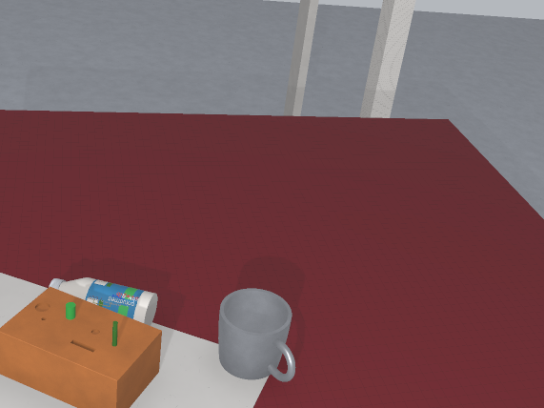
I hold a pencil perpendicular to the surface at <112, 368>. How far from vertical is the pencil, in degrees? 0°
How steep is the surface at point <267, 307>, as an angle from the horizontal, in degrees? 87°
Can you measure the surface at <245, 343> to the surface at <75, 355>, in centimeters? 20.2 cm
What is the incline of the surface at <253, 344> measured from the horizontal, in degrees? 88°
